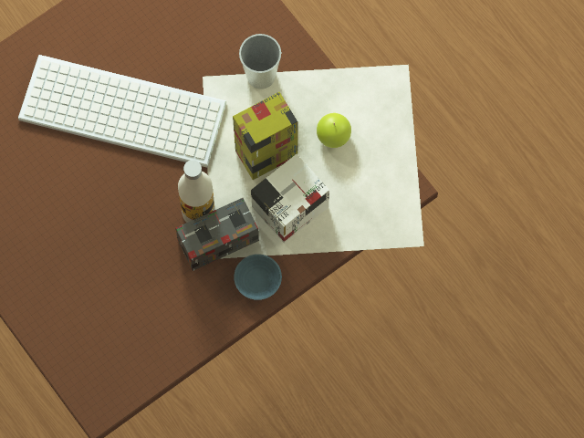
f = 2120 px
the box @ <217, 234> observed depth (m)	3.7
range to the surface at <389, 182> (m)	3.8
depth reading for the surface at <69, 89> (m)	3.9
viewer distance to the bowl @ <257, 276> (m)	3.8
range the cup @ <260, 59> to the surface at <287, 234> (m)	0.3
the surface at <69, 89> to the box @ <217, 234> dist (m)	0.4
